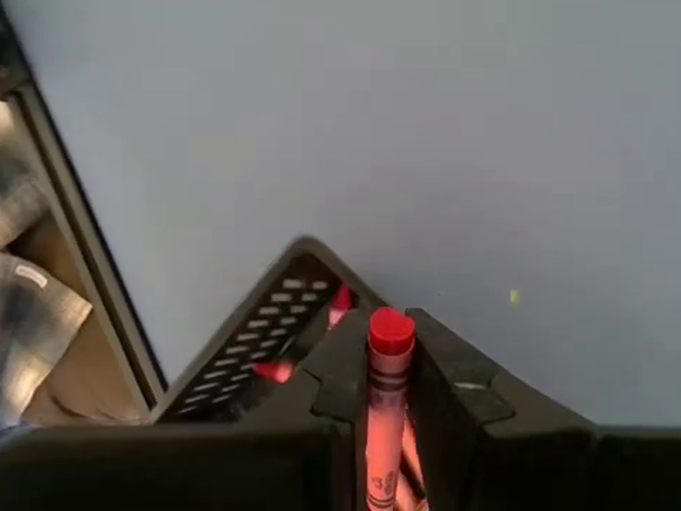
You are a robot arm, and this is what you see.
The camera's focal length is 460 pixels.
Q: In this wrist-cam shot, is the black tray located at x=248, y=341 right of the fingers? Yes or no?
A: No.
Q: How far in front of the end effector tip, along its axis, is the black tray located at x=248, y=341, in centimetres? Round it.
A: 6 centimetres.
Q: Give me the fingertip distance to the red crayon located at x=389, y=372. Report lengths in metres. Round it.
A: Close to 0.02 metres.
